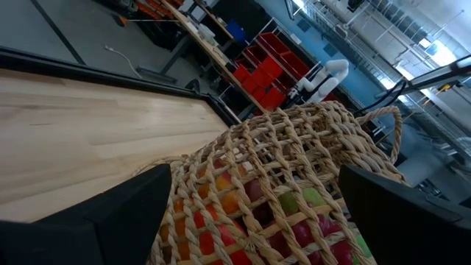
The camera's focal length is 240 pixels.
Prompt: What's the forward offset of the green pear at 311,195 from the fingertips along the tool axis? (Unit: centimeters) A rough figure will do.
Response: 8

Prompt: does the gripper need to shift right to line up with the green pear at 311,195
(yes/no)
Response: Yes.

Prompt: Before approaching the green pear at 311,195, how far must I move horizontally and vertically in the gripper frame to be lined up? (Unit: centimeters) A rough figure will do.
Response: right 5, down 6

